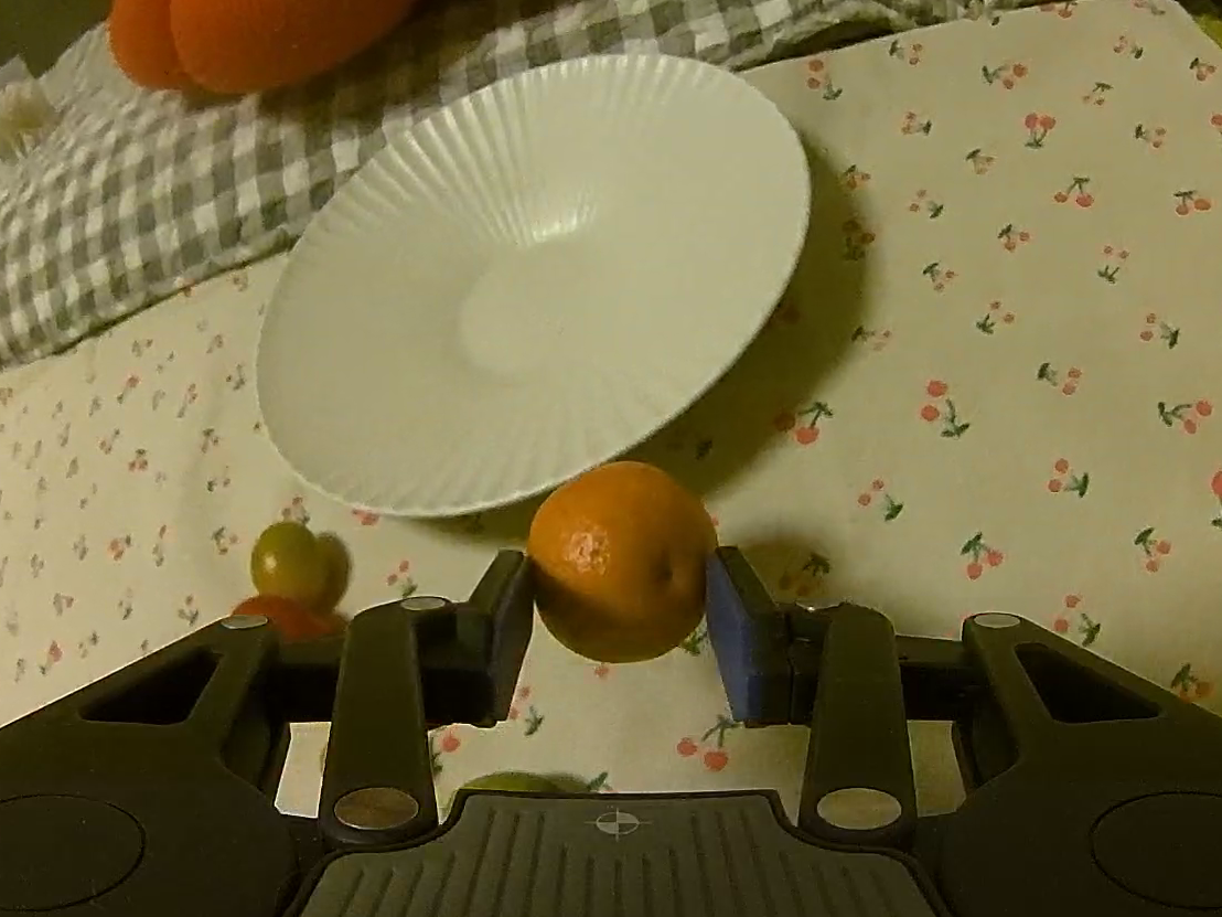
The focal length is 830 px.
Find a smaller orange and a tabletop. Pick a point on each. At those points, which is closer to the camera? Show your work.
Smaller orange: at (622, 563), depth ~ 13.4 cm
Tabletop: at (1116, 292), depth ~ 22.8 cm
Depths: 13.4 < 22.8
Closer to the camera: smaller orange
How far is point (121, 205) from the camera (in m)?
0.415
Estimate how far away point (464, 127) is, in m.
0.348
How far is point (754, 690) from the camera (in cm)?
9.5
